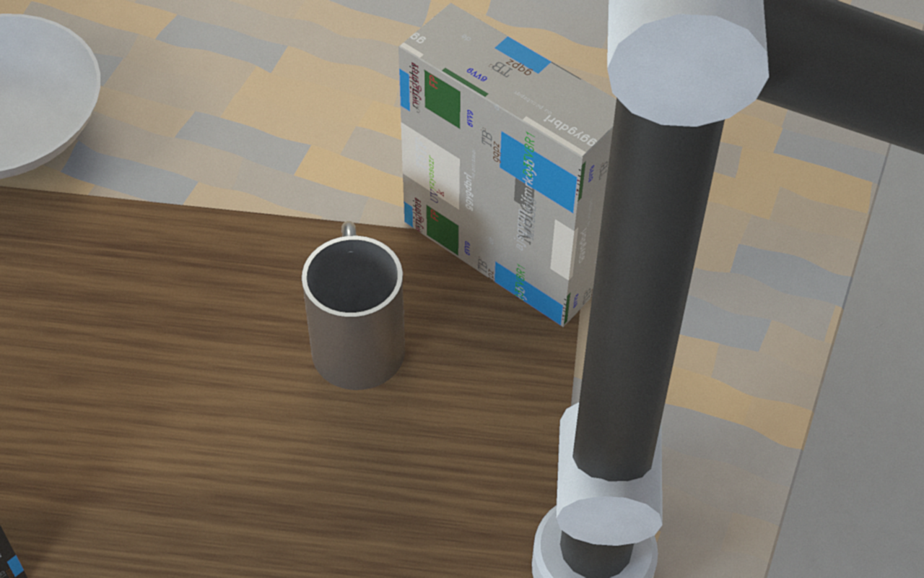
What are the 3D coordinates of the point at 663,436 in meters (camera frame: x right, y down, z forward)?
(0.142, 0.104, 1.066)

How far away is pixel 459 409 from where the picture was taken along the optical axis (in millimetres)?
1076

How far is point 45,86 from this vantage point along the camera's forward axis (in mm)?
1247

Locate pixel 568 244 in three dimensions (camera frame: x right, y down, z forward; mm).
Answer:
(73, -31, 1040)

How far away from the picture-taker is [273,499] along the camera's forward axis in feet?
3.387

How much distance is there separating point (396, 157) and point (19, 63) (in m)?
0.327

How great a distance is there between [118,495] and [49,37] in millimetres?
420

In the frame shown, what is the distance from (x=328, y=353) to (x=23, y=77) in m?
0.400

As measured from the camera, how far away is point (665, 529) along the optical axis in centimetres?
102.3

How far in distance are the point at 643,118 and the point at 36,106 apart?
75.5cm

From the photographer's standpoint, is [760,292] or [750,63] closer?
[750,63]

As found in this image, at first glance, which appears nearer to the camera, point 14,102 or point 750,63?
point 750,63

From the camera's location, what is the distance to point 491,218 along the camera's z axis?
1.085m

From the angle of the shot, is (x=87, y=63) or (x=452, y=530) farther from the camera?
(x=87, y=63)

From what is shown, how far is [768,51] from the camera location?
1.911 feet

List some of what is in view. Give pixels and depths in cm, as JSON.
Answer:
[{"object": "mug", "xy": [354, 288], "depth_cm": 109.6}]

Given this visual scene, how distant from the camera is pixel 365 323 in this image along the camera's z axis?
1019 mm

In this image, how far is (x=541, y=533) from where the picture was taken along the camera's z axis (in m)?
0.981
